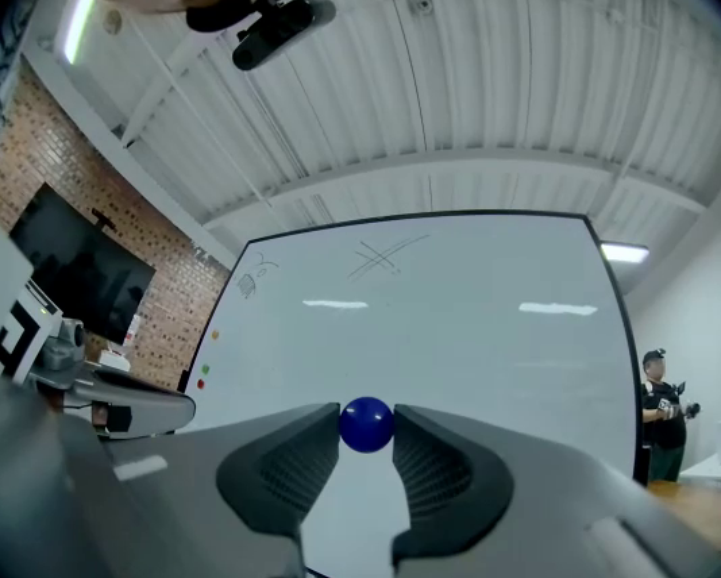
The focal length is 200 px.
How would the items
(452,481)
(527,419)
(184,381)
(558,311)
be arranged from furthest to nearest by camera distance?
(184,381)
(558,311)
(527,419)
(452,481)

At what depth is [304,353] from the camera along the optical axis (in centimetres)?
45.2

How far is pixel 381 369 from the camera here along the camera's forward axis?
374mm

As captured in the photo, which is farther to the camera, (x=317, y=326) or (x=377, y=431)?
(x=317, y=326)

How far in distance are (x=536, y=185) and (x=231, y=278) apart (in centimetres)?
242.7

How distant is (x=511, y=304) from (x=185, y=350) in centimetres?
310.7

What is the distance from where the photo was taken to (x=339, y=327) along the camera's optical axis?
45.7 cm

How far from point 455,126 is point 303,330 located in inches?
69.83

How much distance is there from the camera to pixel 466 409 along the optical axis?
0.284 m

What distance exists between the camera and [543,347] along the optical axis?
0.285 metres

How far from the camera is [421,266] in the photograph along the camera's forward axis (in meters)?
0.469

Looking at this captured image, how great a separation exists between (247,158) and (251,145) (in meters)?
0.160

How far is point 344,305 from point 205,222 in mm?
2920

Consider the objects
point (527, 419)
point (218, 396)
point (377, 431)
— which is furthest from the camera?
point (218, 396)

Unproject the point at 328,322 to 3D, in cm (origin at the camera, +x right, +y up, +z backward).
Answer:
(-7.5, -7.8, -47.5)

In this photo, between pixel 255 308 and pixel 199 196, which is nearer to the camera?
pixel 255 308

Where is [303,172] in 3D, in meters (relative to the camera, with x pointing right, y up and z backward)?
(-0.552, 1.120, -1.792)

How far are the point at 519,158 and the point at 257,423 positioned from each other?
1.927 metres

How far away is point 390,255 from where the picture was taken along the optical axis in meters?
0.517

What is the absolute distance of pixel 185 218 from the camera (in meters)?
2.144

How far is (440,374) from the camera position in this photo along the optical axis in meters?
0.332

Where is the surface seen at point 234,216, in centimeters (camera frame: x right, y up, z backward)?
(-148.3, 85.9, -214.6)

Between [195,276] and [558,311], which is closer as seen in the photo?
[558,311]
